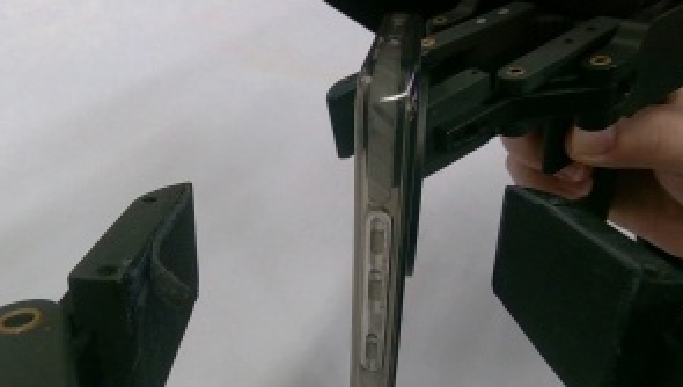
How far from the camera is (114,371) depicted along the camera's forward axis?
0.069m

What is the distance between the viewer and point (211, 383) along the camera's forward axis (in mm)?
225

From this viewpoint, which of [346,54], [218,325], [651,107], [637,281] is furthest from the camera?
[346,54]

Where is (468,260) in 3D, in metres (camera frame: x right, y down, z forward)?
(0.084, 0.045, 0.343)

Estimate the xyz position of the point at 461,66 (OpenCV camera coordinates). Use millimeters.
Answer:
(43, -46, 187)

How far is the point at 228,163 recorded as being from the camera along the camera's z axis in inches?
12.53

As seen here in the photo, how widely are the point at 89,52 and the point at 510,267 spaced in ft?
1.076

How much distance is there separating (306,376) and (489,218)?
0.195 metres

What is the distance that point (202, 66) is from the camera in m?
0.371

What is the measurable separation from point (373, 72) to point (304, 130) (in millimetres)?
277

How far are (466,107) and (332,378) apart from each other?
0.161 meters

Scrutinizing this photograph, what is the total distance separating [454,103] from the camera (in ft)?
0.481

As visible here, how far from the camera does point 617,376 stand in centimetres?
7.7

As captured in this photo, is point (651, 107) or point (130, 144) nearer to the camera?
point (651, 107)

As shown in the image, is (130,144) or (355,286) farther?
(130,144)

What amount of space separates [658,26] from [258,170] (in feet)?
0.743

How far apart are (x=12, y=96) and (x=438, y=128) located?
0.880 feet

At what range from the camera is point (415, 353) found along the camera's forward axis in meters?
0.280

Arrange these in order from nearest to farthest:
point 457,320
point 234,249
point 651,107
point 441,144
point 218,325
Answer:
point 441,144 → point 651,107 → point 218,325 → point 234,249 → point 457,320

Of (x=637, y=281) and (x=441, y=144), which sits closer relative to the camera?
(x=637, y=281)

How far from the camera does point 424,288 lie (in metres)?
0.313

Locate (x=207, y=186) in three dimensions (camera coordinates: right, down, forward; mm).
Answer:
(-82, -4, 300)

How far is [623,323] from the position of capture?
0.075 m
